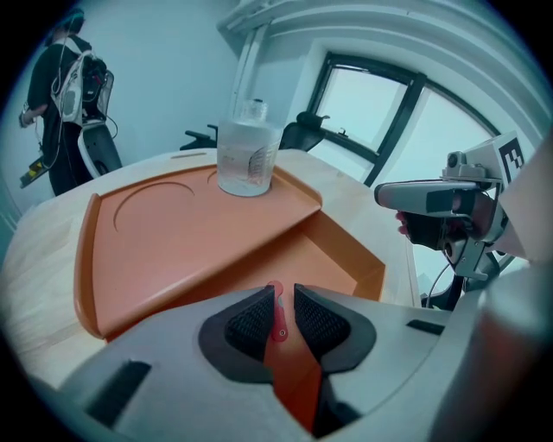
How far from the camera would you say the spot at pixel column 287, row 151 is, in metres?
0.663 m.
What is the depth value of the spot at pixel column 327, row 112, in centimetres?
107.6 cm.
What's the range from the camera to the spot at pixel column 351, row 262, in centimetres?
16.9 cm.
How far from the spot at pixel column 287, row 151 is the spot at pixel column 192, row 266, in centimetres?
72.5 cm.
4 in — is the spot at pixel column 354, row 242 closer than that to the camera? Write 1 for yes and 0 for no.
0
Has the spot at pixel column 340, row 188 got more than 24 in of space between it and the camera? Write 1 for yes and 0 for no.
0
